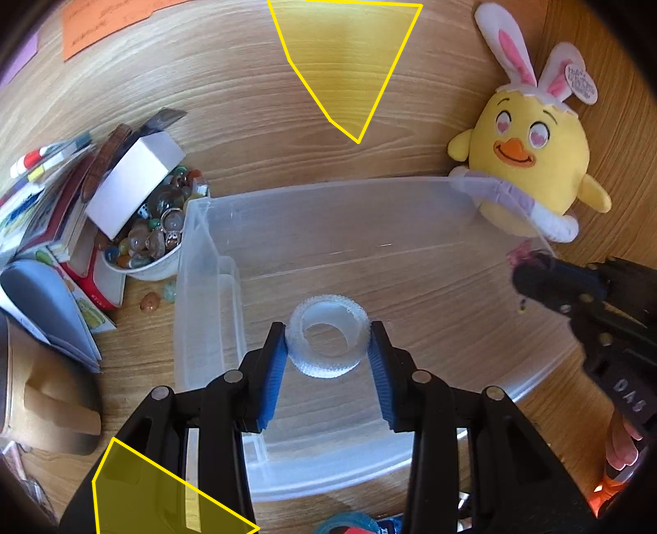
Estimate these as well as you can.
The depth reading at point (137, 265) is 140 millimetres.
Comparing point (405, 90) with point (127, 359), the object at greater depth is point (405, 90).
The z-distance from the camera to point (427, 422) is 56 millimetres.
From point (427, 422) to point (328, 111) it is 242 millimetres.
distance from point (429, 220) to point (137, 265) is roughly 243 millimetres
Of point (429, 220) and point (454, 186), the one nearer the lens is point (454, 186).
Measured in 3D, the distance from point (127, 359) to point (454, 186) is 305 millimetres.
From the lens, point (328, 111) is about 205 millimetres away.
